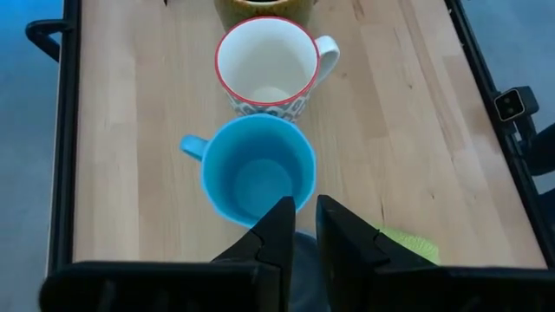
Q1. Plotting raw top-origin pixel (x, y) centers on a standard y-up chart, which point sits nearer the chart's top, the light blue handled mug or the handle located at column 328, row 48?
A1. the light blue handled mug

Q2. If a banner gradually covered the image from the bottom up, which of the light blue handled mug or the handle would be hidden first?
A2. the light blue handled mug

